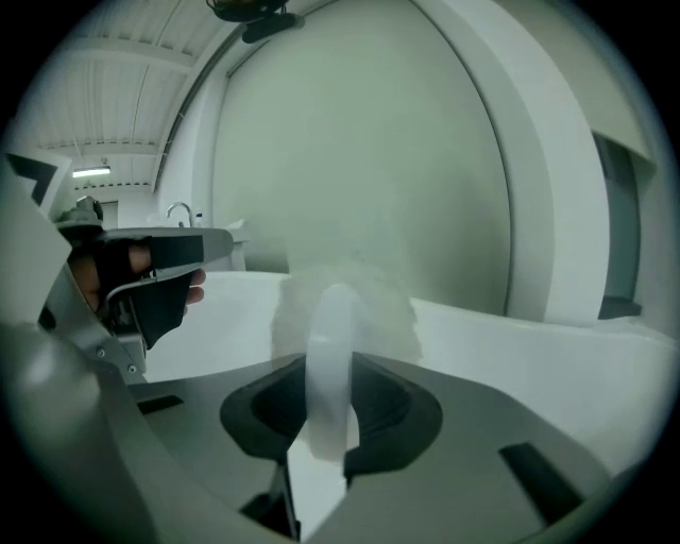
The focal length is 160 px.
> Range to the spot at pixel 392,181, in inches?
18.1 in.
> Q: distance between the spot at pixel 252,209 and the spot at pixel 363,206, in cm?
60.1 cm.
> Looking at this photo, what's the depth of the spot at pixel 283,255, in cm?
70.4 cm.
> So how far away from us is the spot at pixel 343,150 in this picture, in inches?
19.7 in.
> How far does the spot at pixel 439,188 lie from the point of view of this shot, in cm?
40.6 cm.
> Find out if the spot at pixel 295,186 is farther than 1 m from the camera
Nope.
